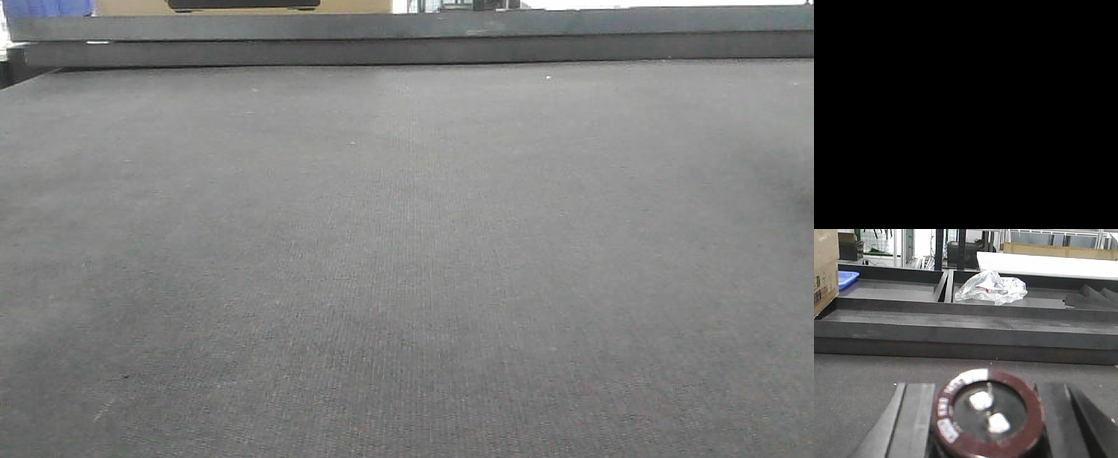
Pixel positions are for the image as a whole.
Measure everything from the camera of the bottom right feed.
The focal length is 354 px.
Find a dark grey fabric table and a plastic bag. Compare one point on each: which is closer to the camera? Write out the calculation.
Dark grey fabric table: pixel (820, 396), depth ~ 62.7 cm
Plastic bag: pixel (991, 288), depth ~ 149.8 cm
Depths: 62.7 < 149.8
Answer: dark grey fabric table
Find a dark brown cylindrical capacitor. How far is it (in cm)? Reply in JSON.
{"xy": [988, 414], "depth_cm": 8.8}
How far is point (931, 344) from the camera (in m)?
0.781
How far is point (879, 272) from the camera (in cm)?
171.0
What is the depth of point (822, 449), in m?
0.511
